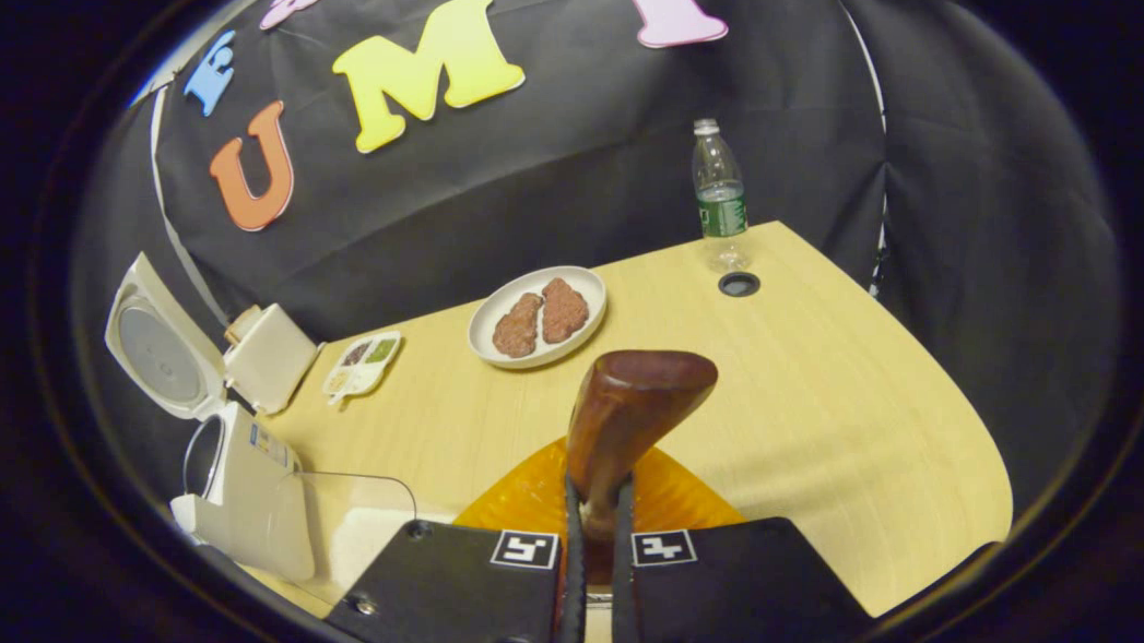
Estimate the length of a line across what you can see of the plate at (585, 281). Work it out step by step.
Actual span ≈ 19.8 cm
Edges: (473, 350), (603, 285)
Span in the image = √((603 − 473)² + (350 − 285)²) = 145 px
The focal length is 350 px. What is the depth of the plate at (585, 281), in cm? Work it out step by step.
Depth = focal length × actual span ÷ span in the image = 350 × 19.8 ÷ 145 = 47.8 cm
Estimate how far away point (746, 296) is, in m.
0.386
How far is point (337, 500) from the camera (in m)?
0.266
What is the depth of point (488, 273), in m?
0.659
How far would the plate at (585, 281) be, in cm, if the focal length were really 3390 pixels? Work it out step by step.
Depth = focal length × actual span ÷ span in the image = 3390 × 19.8 ÷ 145 = 462.9 cm
